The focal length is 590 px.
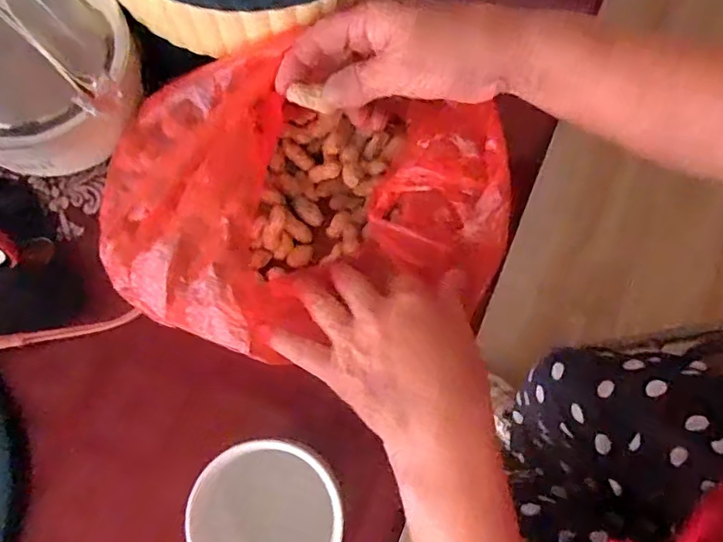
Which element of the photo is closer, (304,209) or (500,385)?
(304,209)

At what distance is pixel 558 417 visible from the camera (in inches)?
27.85

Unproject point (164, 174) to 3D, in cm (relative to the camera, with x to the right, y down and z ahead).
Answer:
(-12.5, -6.1, 37.7)

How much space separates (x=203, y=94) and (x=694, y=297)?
1211mm

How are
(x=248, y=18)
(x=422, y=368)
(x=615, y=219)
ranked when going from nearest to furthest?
(x=422, y=368) < (x=248, y=18) < (x=615, y=219)

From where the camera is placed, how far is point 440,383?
0.298m

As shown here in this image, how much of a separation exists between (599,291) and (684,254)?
18.6 centimetres

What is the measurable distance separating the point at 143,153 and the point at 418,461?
262 mm

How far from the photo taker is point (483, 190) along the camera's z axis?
0.355 m

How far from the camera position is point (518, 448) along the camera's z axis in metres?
1.037

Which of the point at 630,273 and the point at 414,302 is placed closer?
the point at 414,302

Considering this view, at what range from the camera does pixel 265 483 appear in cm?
37.4

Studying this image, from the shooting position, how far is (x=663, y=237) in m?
1.263

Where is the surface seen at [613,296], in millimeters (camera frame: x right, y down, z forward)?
(564, 57, 1322)

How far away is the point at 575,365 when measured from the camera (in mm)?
695

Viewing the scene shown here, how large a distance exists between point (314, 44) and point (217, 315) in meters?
0.166

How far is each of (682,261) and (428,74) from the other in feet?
3.739

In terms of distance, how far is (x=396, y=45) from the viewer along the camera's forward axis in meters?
0.320

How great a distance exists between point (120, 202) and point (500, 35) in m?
0.258

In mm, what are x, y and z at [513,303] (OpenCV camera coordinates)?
(354, 75, 1374)

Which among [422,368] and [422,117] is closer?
[422,368]

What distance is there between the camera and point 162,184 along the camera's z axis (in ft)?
1.233

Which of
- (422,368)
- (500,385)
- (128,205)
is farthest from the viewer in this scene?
(500,385)
